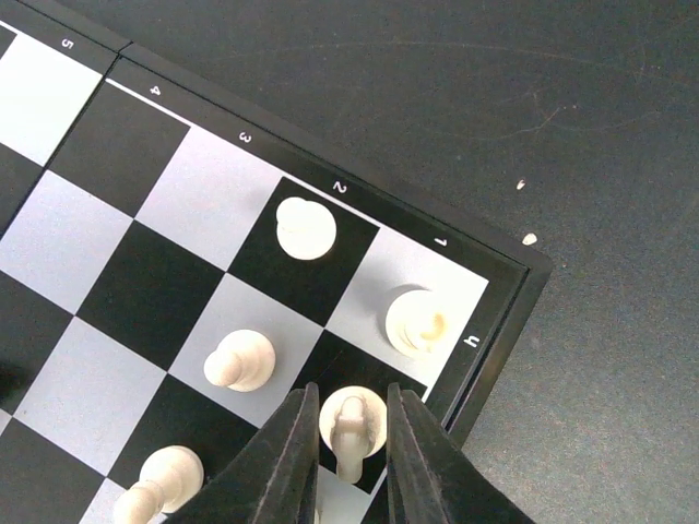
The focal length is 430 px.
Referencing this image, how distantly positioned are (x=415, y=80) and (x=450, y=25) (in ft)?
0.075

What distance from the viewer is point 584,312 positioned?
0.129 m

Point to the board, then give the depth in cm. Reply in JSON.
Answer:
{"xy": [481, 338], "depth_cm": 11.4}

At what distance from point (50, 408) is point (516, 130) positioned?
0.160 meters

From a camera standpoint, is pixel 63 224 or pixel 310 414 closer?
pixel 310 414

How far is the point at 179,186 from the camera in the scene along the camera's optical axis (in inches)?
4.82

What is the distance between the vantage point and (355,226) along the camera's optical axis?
11.9cm

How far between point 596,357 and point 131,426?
13.4cm

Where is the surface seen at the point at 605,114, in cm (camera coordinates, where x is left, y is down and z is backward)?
(-8.2, -4.8, -13.6)

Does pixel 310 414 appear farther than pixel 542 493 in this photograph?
No

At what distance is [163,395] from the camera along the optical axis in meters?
0.115

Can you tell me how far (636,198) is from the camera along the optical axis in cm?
13.2

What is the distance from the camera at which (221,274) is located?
0.389ft

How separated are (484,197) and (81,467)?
0.139m

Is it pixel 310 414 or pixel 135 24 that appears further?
pixel 135 24

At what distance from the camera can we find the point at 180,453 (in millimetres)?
109

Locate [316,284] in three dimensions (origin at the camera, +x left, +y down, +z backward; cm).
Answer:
(1.0, 0.5, -11.7)

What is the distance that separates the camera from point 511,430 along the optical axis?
0.126m
